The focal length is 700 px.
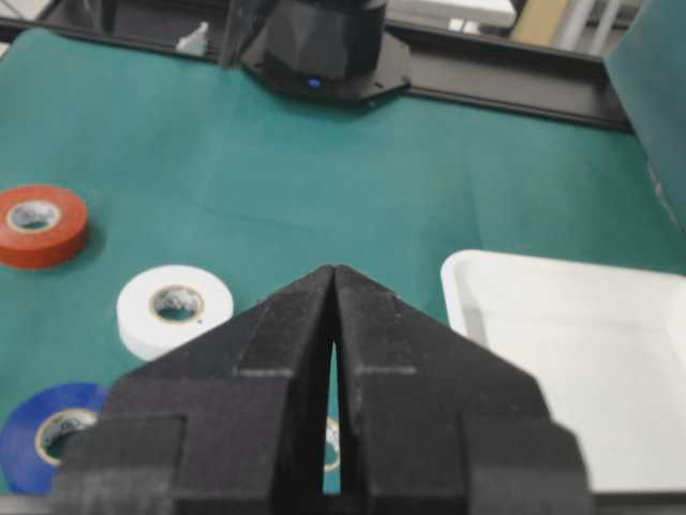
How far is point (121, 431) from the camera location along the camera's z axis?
79 millimetres

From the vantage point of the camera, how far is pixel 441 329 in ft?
0.357

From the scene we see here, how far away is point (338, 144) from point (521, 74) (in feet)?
1.024

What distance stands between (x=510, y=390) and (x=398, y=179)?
1.850 ft

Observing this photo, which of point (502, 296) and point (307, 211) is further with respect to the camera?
point (307, 211)

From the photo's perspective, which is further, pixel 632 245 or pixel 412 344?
pixel 632 245

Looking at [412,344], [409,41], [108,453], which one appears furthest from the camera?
[409,41]

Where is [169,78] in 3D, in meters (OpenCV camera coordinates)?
(-0.172, -0.190, 0.700)

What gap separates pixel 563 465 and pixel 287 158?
1.887 ft

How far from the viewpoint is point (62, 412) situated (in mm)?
387

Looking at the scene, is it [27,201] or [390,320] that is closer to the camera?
[390,320]

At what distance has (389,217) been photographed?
59.6cm

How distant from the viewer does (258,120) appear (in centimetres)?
67.2

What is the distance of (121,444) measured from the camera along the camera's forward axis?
78 millimetres

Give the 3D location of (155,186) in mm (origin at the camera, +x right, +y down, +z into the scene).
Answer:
(-151, -67, 570)

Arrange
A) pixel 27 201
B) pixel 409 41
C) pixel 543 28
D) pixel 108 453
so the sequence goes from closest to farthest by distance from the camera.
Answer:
pixel 108 453
pixel 27 201
pixel 409 41
pixel 543 28

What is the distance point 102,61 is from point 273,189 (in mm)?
254

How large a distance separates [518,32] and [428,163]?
257.8cm

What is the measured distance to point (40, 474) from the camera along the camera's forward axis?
357 mm

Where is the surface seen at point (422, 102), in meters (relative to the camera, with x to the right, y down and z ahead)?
(0.090, -0.181, 0.761)

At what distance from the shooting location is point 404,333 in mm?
106

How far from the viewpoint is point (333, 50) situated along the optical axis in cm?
70.8
